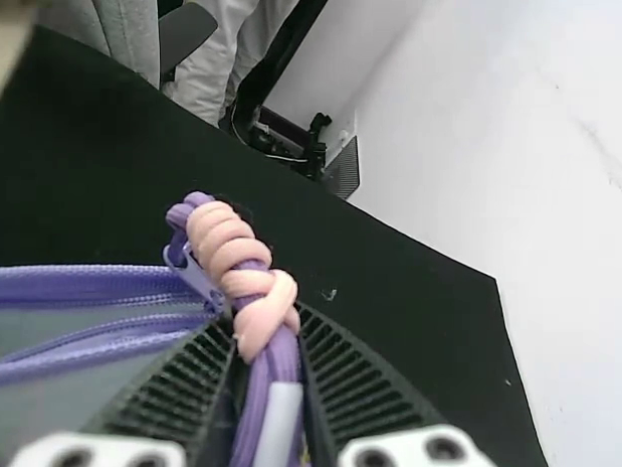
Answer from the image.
Camera-to-point <323, 457> range in centimetres? Leave out the unit.
8.8

Which one is more in the foreground, point <548, 221> or point <311, 132>?
point <548, 221>

Let me know whether point <597, 69> is farther from the camera than 200 centimetres. Reply YES or NO.
NO

In this picture, how far from the camera is point <363, 360> in centimetres? Leave out the unit.
10.2

What's the depth to point <501, 194> in centimetres? Leave out the unit.
88.3

In this photo, does point <367, 178> lie less than 90 centimetres from the point the shot was taken from? Reply YES or NO.
NO

